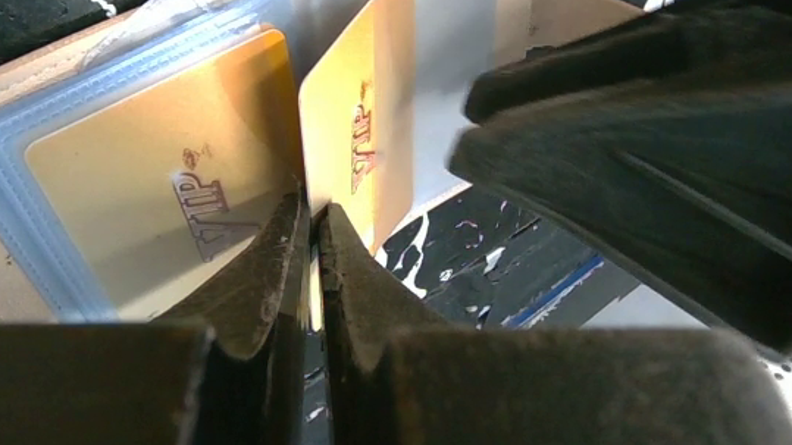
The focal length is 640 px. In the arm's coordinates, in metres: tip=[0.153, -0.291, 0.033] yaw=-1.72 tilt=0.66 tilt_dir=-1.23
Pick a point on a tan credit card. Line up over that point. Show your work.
Tan credit card: at (166, 175)
Where the gripper would land: (293, 191)
Error right in the picture ~ -0.030 m
Error up in the picture ~ 0.018 m
Picture right, in the arm's axes = (cos(yaw), sin(yaw)) = (cos(-1.72), sin(-1.72)) = (-0.149, -0.989)
Picture up, in the arm's axes = (-sin(yaw), cos(yaw)) = (0.989, -0.149)
Move = error right * picture right + error up * picture up = -0.030 * (-0.149, -0.989) + 0.018 * (0.989, -0.149) = (0.022, 0.027) m
New position = tip + move = (0.153, -0.291) + (0.022, 0.027) = (0.175, -0.264) m
Distance to move = sqrt(0.022**2 + 0.027**2) = 0.035 m
Lined up to begin with (within 0.02 m)? 0.035 >= 0.02, so no
